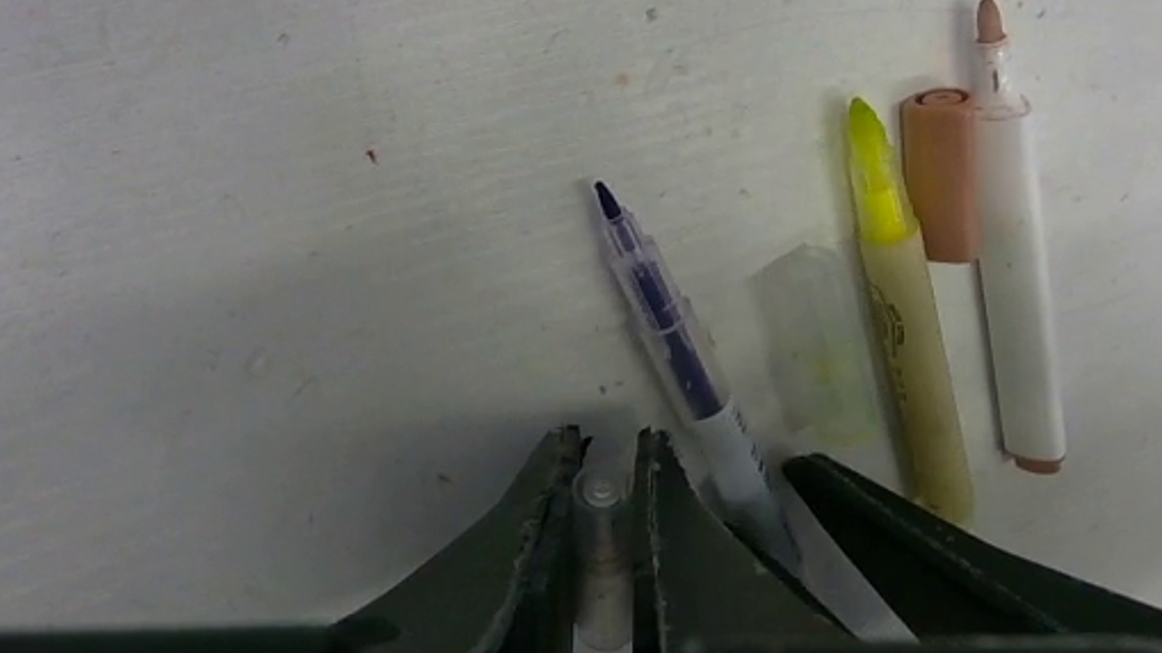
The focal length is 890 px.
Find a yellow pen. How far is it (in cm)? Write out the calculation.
Pixel: (900, 291)
Endpoints: (874, 319), (935, 306)
Span in pixels = √((935 − 874)² + (319 − 306)²) = 62 px
Real span ≈ 1.1 cm
Distance = focal length × real span ÷ span in pixels = 890 × 1.1 ÷ 62 = 15.8 cm
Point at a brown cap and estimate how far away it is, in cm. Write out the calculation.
Pixel: (941, 113)
Endpoints: (937, 89), (943, 261)
Span in pixels = √((943 − 937)² + (261 − 89)²) = 172 px
Real span ≈ 3.1 cm
Distance = focal length × real span ÷ span in pixels = 890 × 3.1 ÷ 172 = 16.0 cm
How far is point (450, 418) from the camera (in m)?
0.139
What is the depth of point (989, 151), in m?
0.160
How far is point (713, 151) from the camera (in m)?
0.142
